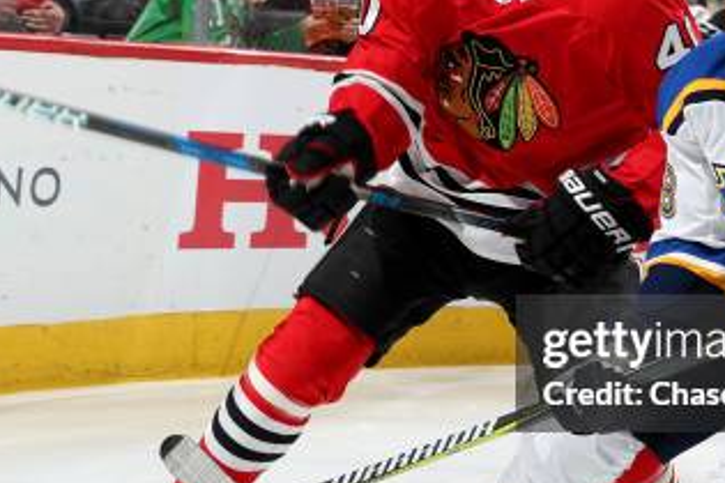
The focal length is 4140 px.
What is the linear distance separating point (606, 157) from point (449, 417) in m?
3.47

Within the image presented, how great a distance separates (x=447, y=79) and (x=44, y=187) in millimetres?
3036

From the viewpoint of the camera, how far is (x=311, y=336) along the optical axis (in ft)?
21.3

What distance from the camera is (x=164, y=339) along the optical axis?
10.2m

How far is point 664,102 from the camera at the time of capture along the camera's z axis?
590cm

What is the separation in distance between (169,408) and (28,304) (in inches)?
16.0

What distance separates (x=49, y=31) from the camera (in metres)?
9.62

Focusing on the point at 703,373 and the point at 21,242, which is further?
the point at 21,242

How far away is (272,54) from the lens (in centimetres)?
1049

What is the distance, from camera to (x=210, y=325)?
34.1ft

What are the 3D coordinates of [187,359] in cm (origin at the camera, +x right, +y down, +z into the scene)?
(-44, 29, 1031)

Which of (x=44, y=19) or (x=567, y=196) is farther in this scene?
(x=44, y=19)

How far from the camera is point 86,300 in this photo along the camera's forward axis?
987 centimetres

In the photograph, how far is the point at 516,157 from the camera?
21.8ft

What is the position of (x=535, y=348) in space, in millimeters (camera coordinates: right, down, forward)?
(279, 173, 6703)

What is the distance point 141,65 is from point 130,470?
161cm

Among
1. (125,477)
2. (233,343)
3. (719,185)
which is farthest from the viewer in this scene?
(233,343)

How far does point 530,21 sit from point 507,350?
17.1ft

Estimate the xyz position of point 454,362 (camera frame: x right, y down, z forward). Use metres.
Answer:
(0.25, 0.33, 11.45)

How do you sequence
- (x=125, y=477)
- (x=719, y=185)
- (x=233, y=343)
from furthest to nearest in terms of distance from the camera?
(x=233, y=343)
(x=125, y=477)
(x=719, y=185)

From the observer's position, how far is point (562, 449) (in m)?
5.80

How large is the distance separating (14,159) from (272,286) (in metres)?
1.38

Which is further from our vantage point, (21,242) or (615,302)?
(21,242)
